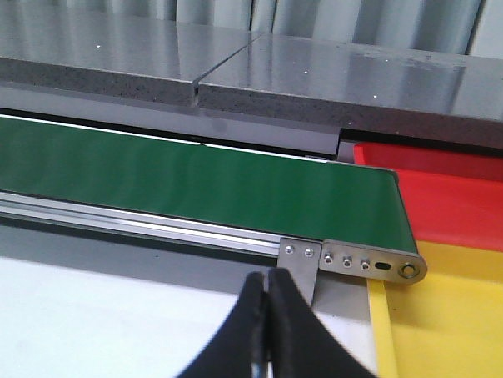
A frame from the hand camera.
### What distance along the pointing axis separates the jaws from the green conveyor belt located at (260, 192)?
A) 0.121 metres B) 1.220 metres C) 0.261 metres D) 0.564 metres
C) 0.261 metres

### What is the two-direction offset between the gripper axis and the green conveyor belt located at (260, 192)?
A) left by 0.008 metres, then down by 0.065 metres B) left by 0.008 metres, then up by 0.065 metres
A) left by 0.008 metres, then down by 0.065 metres

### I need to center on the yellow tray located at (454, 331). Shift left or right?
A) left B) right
B) right

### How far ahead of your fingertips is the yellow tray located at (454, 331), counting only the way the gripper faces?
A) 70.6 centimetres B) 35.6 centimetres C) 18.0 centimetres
C) 18.0 centimetres

